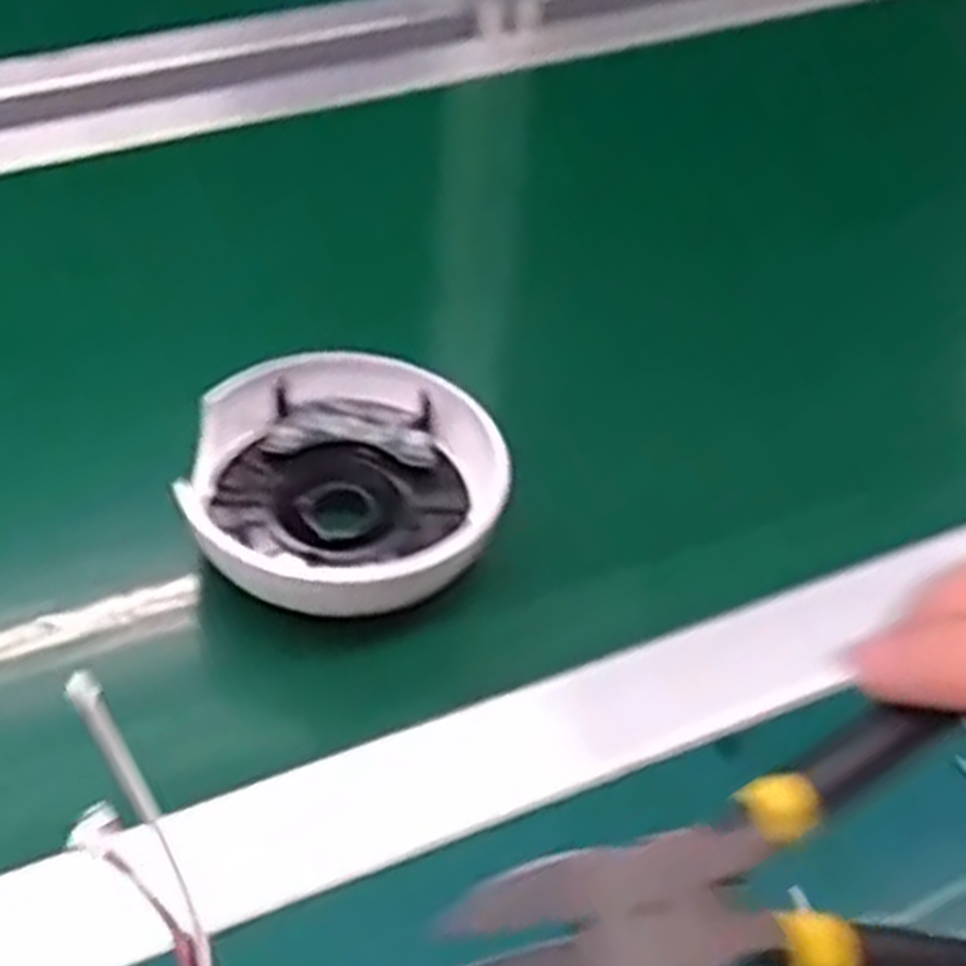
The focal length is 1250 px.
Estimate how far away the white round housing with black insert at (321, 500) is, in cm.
46.0
